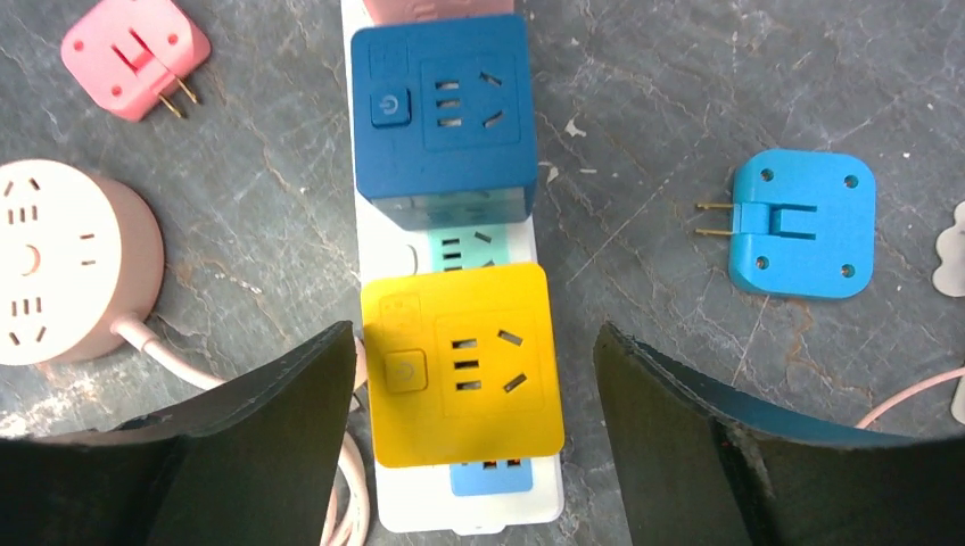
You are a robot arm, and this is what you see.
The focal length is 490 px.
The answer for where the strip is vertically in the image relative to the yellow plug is down.
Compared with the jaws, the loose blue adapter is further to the right in the image.
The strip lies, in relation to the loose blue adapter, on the left side of it in the image.
